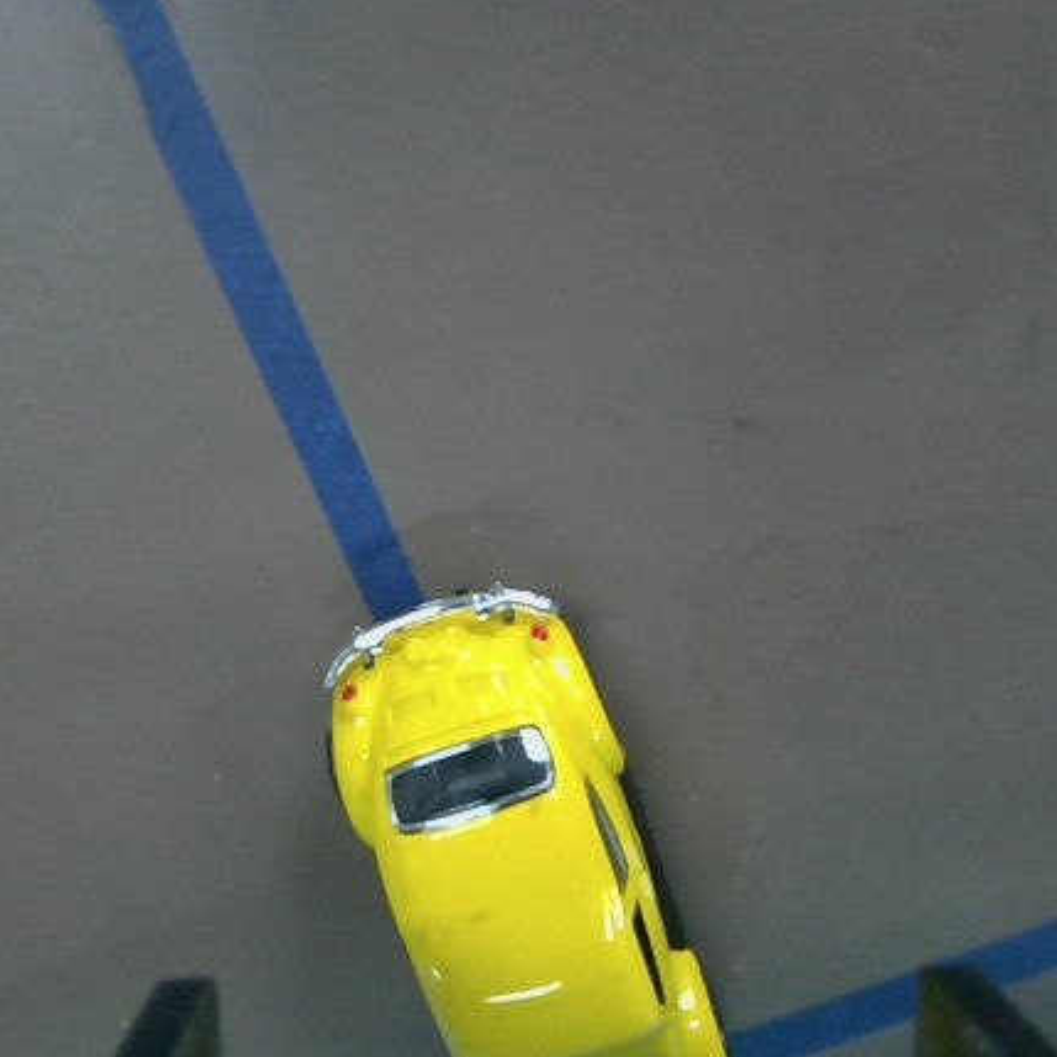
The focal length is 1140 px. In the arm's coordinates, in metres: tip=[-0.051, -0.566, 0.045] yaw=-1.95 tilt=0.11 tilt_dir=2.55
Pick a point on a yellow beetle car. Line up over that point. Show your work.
Yellow beetle car: pixel (513, 895)
Going straight down, the gripper lands at: (558, 955)
Error right in the image ≈ -0.007 m
Error up in the image ≈ 0.009 m
Image right, in the arm's axes = (cos(yaw), sin(yaw)) = (cos(-1.95), sin(-1.95)) = (-0.370, -0.929)
Image up, in the arm's axes = (-sin(yaw), cos(yaw)) = (0.929, -0.370)
Move = error right × image right + error up × image up = -0.007 × (-0.370, -0.929) + 0.009 × (0.929, -0.370) = (0.011, 0.003) m
Target = tip + move = (-0.051, -0.566) + (0.011, 0.003) = (-0.040, -0.563) m
Distance to move = √(0.011² + 0.003²) = 0.011 m
Lined up to begin with (within 0.02 m)? 0.011 < 0.02, so yes
